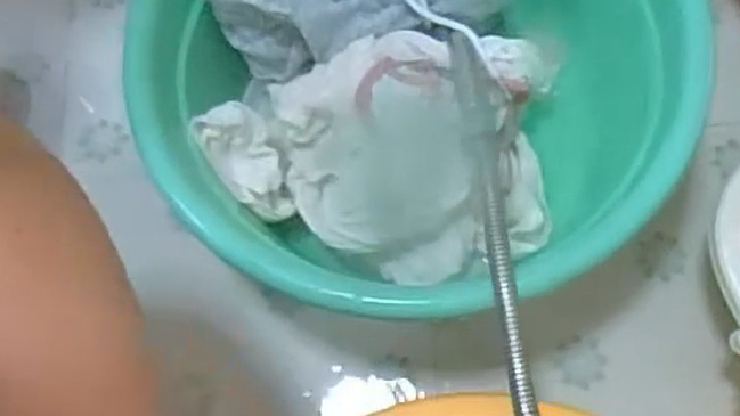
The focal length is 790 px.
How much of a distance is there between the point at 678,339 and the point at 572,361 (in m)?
0.084

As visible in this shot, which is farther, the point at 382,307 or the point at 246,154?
the point at 246,154

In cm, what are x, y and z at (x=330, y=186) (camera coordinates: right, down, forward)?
(-2.8, -1.6, 59.4)

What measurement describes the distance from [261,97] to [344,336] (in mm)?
199

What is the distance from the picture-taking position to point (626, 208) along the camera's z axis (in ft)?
1.578

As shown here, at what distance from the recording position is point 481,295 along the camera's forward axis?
454mm

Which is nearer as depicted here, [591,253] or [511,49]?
[591,253]

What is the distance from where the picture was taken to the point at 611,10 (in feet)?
2.147

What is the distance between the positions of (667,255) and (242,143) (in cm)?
33.8

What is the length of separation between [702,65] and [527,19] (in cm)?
24.7

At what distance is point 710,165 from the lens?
643 millimetres

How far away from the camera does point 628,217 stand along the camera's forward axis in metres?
0.477

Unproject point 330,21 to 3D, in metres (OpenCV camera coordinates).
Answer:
(-0.028, -0.137, 0.583)

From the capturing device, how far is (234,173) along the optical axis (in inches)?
22.92

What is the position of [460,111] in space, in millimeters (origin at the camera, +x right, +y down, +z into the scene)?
(65, -69, 555)

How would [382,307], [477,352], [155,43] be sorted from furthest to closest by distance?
[477,352]
[155,43]
[382,307]

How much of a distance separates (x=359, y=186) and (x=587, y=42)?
26.4cm

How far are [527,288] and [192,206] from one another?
8.30 inches

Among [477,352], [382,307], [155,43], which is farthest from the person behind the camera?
[477,352]

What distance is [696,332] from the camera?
579 millimetres

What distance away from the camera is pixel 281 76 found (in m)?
0.613

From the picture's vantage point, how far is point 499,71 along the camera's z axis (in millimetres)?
578

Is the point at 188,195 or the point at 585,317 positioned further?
the point at 585,317
